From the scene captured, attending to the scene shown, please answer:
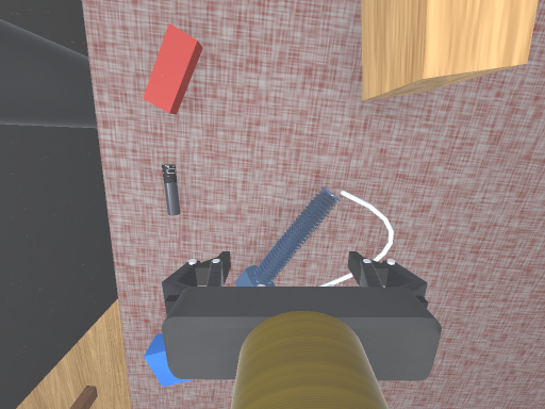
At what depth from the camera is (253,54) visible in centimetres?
17.1

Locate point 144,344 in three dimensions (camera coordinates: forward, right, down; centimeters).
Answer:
(25.3, -14.4, 15.8)

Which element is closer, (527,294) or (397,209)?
(397,209)

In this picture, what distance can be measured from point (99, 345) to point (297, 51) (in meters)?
1.804

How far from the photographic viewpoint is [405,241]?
0.721 feet

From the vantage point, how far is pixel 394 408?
0.290 meters

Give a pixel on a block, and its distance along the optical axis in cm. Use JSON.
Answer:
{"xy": [172, 69], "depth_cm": 16.1}

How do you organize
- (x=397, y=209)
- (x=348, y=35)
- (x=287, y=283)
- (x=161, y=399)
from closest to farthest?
(x=348, y=35) → (x=397, y=209) → (x=287, y=283) → (x=161, y=399)

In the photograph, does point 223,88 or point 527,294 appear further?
point 527,294

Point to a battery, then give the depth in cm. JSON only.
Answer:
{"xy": [170, 189], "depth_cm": 19.0}

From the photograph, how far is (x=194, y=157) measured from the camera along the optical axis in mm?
193

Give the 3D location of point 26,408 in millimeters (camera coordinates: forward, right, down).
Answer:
(1458, -1600, 1324)

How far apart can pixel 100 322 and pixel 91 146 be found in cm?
114.6

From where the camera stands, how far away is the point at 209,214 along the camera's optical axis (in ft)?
0.684

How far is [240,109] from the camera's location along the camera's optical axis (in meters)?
0.182

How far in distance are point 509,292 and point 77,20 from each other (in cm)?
94.9

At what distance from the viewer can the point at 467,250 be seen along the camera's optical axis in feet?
0.734

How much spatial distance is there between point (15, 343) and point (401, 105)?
2.591ft

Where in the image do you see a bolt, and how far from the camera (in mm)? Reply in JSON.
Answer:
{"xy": [290, 242], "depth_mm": 194}

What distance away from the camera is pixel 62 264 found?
561mm
